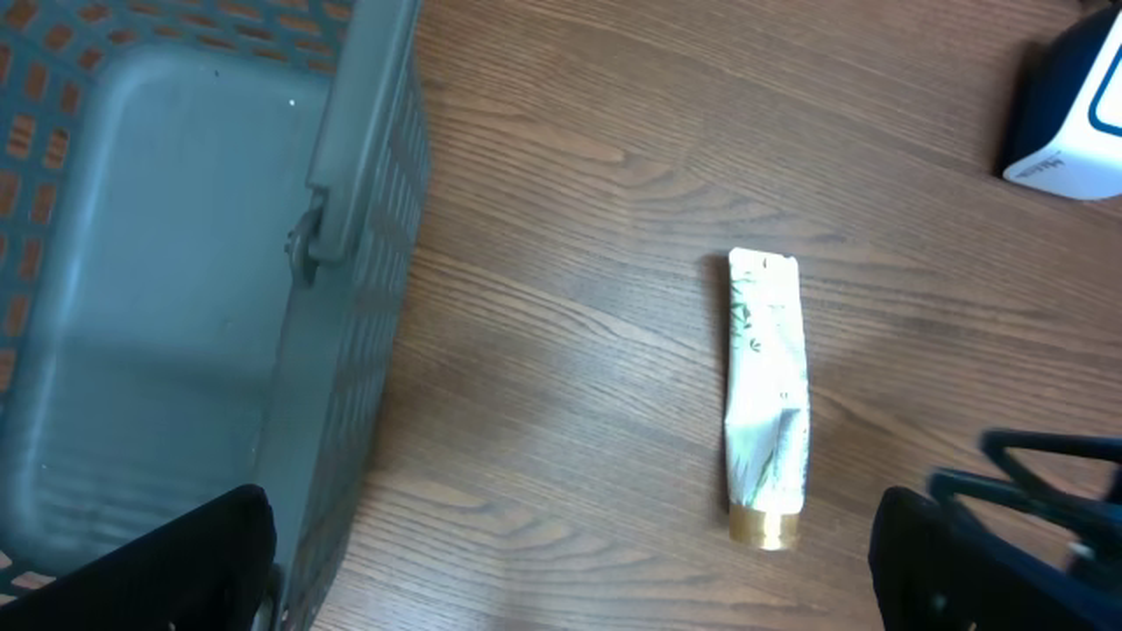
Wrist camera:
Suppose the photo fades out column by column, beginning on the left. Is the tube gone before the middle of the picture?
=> No.
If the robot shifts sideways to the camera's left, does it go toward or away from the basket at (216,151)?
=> Toward.
